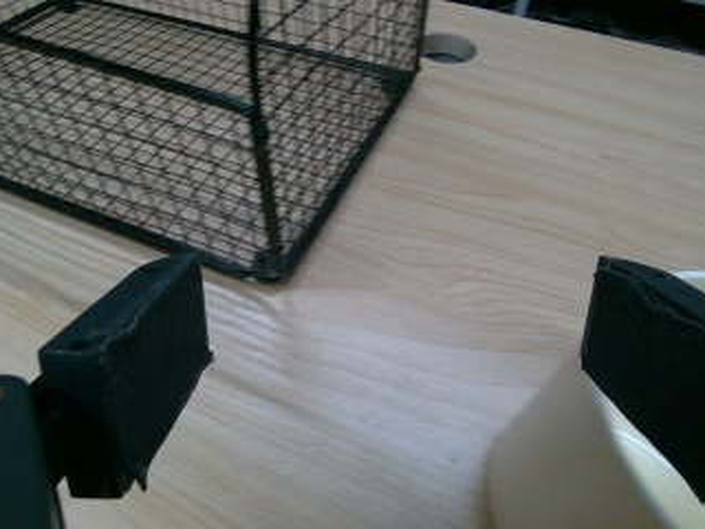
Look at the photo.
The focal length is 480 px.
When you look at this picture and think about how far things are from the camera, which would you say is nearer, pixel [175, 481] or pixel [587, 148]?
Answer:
pixel [175, 481]
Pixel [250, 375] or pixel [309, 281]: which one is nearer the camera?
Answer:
pixel [250, 375]
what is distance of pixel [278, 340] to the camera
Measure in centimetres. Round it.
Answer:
21
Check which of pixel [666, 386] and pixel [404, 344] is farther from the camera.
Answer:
pixel [404, 344]
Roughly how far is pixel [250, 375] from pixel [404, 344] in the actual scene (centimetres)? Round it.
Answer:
7
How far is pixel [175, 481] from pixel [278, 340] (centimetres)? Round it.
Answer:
7
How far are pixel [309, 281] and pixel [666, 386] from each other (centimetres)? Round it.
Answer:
17
